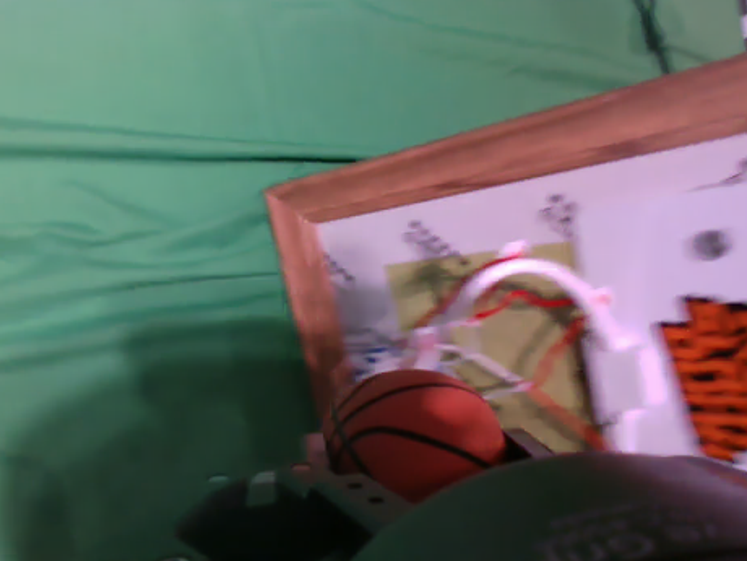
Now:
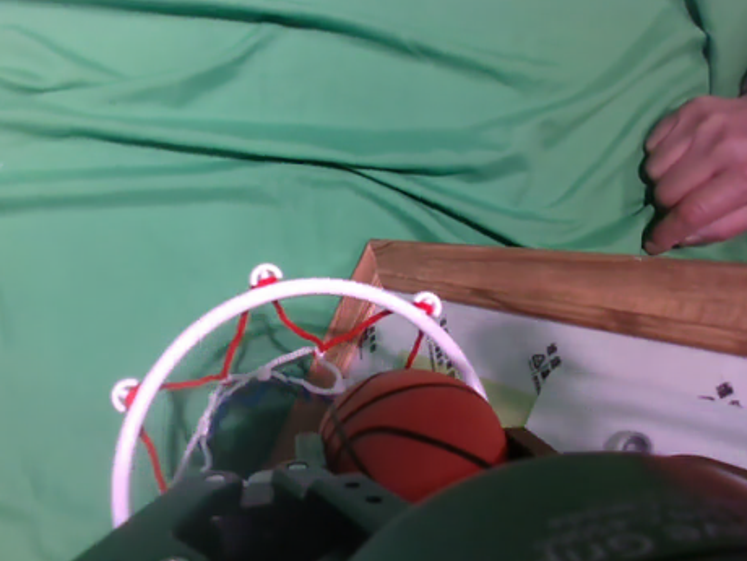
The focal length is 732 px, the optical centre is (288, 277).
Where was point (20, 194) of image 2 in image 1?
[80, 344]
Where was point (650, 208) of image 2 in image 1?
hidden
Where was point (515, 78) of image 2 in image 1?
hidden
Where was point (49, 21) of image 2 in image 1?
[105, 175]
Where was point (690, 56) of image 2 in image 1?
hidden
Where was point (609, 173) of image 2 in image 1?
hidden
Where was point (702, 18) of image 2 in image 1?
hidden
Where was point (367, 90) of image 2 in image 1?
hidden
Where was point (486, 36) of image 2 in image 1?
hidden
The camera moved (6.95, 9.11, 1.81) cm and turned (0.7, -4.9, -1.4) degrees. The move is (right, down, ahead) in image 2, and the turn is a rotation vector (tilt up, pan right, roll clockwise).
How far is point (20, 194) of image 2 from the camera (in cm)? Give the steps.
In image 1: (80, 344)
Lens distortion: small
Without the rotation = (80, 344) rotated by (-0.7, 4.9, 1.4) degrees = (144, 347)
Shift in y = 347 − 194 = 153 px
Pixels from centre = 347 − 277 = 70 px
Depth = (focal length × move down − pixels from centre × move ahead) ÷ shift = (732 × 9.11 − 70 × 1.81) ÷ 153 = (6668.52 − 126.7) ÷ 153 = 6541.82 ÷ 153 = 42.8 cm
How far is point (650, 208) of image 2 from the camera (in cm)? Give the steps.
In image 1: hidden, so can't triangulate
Depth by eye ≈ 51.9 cm
